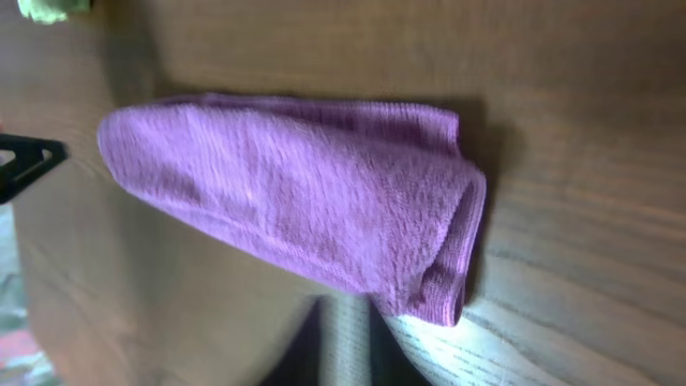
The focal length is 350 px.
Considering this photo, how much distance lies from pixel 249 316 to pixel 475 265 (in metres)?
0.19

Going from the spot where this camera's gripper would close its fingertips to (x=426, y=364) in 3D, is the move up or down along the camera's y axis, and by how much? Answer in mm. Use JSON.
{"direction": "down", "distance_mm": 61}

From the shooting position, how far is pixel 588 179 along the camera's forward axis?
5.43 inches

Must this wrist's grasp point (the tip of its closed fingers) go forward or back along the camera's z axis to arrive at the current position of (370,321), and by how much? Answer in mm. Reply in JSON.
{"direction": "back", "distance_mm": 17}

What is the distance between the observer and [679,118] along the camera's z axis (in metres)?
0.12

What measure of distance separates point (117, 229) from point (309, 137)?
350 mm

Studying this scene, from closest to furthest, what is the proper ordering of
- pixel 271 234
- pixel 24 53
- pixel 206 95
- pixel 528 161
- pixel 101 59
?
pixel 528 161 → pixel 271 234 → pixel 206 95 → pixel 101 59 → pixel 24 53

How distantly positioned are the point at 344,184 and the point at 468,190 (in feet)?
0.19

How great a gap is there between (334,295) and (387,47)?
0.15m

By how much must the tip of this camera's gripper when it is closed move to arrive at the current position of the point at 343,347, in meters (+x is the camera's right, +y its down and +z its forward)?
(0.003, 0.068, 0.133)

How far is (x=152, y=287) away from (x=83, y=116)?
0.24m

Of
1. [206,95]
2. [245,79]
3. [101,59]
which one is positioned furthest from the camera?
[101,59]

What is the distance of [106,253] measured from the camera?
445 millimetres

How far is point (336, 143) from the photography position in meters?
0.17

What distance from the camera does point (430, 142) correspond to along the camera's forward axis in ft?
0.55

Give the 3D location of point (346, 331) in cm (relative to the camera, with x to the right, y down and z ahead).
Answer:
(0.4, 9.1, 22.4)

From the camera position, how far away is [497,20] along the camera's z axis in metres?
0.15

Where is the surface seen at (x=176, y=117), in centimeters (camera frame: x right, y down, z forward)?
(-12.2, -5.5, 25.8)

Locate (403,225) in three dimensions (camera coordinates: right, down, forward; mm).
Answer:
(27, 15, 148)

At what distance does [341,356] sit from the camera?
229mm

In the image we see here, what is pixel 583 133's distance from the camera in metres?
0.14

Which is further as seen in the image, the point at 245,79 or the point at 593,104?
the point at 245,79

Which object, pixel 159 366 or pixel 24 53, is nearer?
pixel 159 366

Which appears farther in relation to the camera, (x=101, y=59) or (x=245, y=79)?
(x=101, y=59)

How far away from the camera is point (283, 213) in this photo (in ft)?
0.70

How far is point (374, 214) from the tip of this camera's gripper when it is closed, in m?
0.07

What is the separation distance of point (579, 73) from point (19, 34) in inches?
28.93
